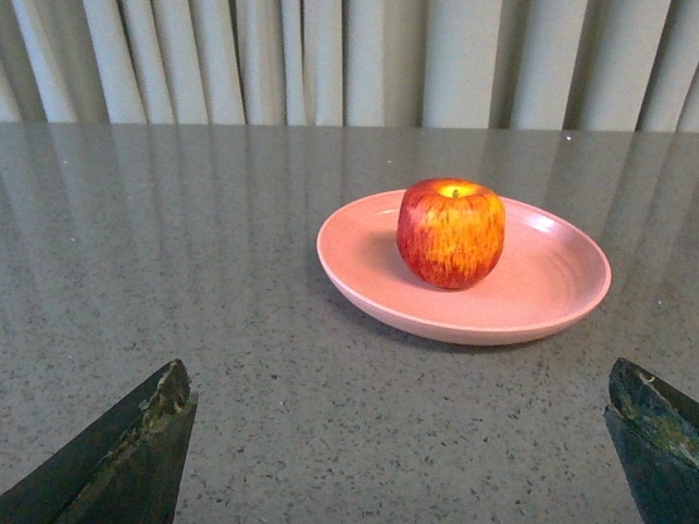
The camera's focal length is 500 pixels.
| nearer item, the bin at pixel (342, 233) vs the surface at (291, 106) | Not visible. |
| measured distance the surface at (396, 453) to the surface at (42, 10) (centimeters) | 73.3 |
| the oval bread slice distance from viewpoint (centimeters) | Not found. |
| the surface at (669, 125) compared to the surface at (497, 294), nearer | surface at (497, 294) |
| apple in frame | YES. |
